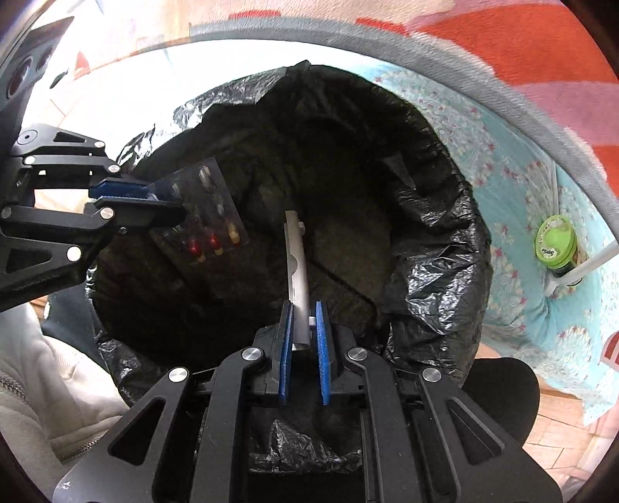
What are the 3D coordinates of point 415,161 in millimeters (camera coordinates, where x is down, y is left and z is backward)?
(-53, -62, -122)

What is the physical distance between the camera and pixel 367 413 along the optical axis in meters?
0.052

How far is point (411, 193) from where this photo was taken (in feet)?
0.436

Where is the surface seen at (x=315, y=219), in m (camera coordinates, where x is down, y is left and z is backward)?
(-0.032, -0.007, -0.233)

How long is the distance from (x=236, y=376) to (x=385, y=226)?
0.155 meters

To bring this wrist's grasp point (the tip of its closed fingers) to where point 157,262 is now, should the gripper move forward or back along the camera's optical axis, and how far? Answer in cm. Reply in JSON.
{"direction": "forward", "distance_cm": 2.2}

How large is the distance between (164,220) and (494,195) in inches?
13.56

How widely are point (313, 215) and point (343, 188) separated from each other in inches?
1.87

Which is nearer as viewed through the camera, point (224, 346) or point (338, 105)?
point (338, 105)

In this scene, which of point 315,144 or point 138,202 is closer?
point 138,202

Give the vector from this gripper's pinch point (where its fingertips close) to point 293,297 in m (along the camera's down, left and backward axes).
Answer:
(-0.012, 0.010, 0.002)

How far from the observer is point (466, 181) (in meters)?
0.090

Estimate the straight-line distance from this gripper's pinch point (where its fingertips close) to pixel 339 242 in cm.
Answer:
11.3

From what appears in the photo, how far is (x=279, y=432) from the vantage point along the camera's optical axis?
95mm

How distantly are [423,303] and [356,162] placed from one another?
11.9 cm

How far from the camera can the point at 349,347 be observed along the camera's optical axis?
8.1cm

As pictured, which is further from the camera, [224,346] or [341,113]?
[224,346]

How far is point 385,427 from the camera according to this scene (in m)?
0.044

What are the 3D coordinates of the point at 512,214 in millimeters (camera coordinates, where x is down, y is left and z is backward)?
(-49, -265, -222)

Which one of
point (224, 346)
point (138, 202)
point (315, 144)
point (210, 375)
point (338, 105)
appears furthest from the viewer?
point (224, 346)

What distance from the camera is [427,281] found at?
0.094 meters

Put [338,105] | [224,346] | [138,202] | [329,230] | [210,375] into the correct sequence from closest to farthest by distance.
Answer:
[210,375], [138,202], [338,105], [224,346], [329,230]

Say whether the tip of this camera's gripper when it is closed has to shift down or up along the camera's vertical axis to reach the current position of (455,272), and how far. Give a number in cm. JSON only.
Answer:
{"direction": "up", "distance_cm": 2.8}

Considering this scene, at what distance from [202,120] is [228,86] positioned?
0.033 meters

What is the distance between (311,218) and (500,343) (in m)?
0.332

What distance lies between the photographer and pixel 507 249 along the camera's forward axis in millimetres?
217

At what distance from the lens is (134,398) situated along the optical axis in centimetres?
8.8
